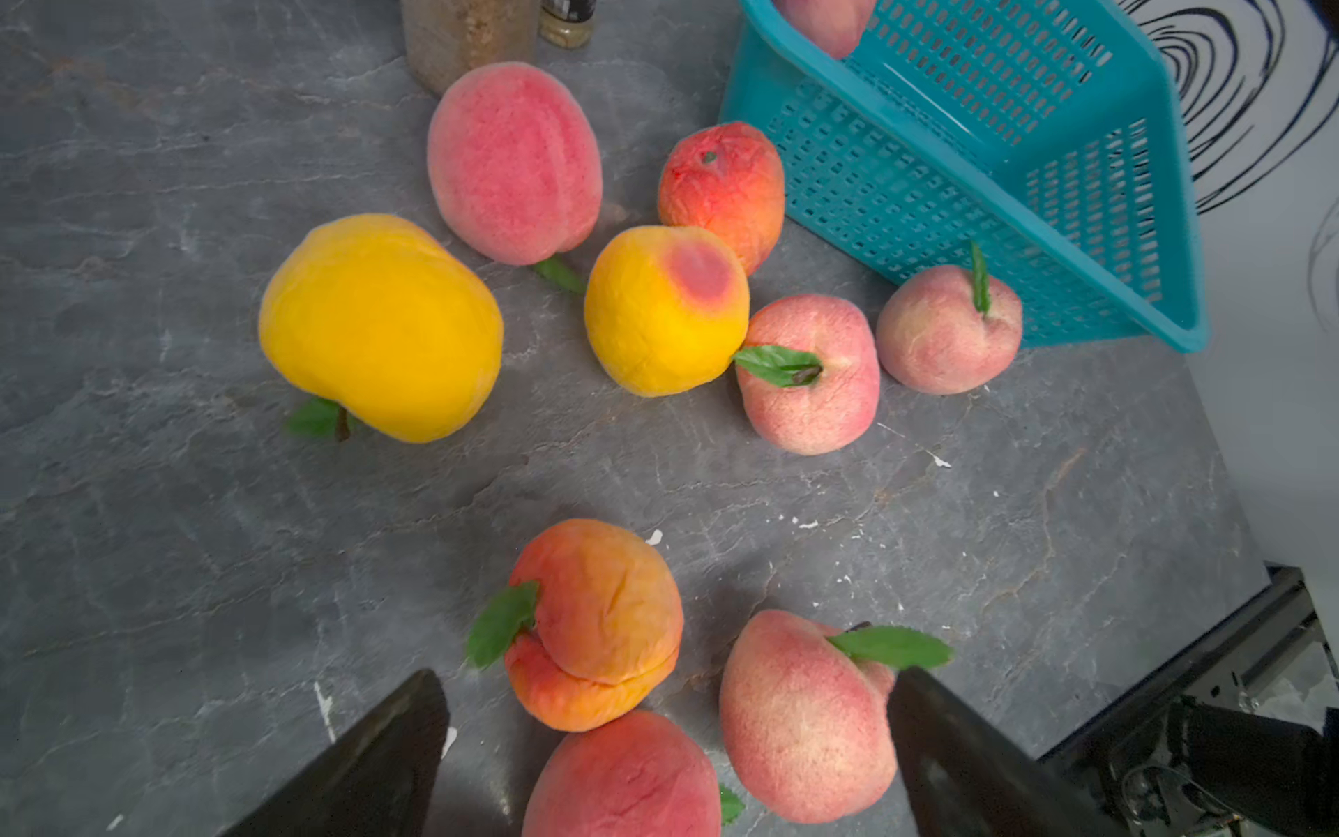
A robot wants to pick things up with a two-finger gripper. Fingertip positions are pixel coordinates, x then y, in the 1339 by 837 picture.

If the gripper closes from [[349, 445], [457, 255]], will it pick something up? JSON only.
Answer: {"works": true}

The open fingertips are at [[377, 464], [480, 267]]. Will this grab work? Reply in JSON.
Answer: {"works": true}

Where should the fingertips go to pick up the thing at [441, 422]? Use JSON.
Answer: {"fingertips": [[255, 374], [514, 312]]}

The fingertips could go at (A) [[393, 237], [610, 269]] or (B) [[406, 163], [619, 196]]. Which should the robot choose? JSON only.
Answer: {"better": "B", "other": "slips"}

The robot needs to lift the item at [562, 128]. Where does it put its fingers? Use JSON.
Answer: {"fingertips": [[408, 128], [617, 192]]}

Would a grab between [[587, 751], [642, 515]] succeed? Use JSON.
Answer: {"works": true}

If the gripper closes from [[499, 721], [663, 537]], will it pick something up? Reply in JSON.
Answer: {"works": true}

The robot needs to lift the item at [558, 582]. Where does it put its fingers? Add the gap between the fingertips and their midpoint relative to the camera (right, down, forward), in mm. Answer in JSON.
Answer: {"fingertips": [[529, 750], [647, 516]], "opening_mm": 90, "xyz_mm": [-28, 74, 185]}

